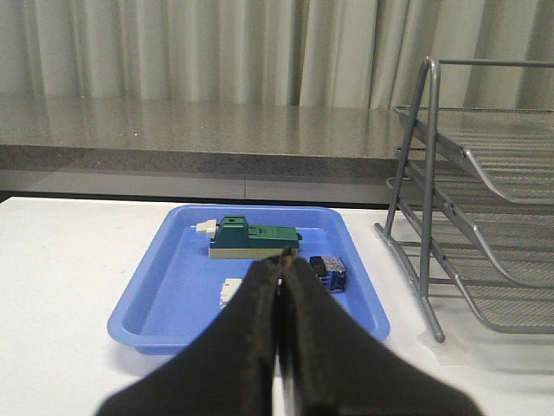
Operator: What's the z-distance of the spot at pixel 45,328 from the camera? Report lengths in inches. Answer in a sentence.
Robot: The range from the camera to the spot at pixel 45,328 is 16.9 inches.
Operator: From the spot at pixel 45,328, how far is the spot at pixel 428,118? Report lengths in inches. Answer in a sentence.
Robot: The actual distance between the spot at pixel 45,328 and the spot at pixel 428,118 is close to 17.6 inches.
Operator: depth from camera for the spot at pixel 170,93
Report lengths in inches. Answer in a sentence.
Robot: The spot at pixel 170,93 has a depth from the camera of 52.2 inches.
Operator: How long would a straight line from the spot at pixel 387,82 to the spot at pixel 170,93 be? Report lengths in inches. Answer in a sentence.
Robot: The estimated distance from the spot at pixel 170,93 to the spot at pixel 387,82 is 26.1 inches.
